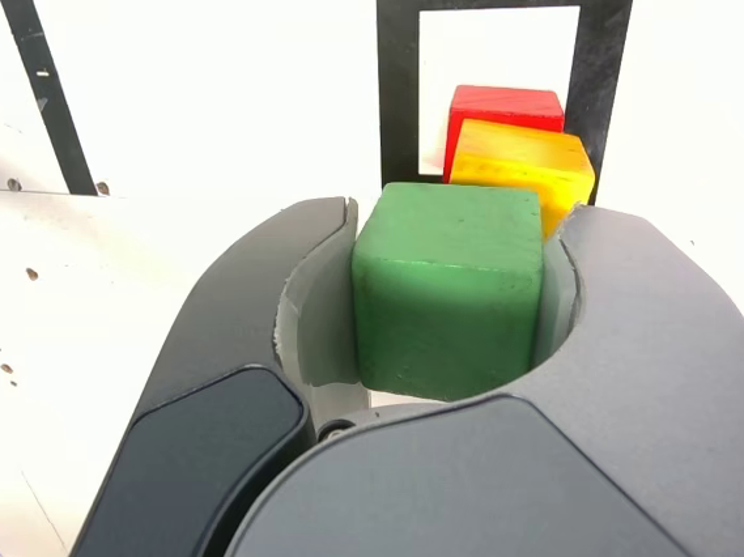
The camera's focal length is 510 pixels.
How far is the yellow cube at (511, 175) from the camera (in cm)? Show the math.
Actual size ≈ 3.7 cm
Opposite edges: (454, 162), (588, 193)
Size in the image = sqrt((588 - 454)^2 + (193 - 162)^2) = 138 px
Distance from the camera = focal length * actual size / size in the image = 510 * 3.7 / 138 = 13.7 cm
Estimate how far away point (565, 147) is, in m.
0.157
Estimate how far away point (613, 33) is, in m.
0.194
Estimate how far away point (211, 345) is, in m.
0.079
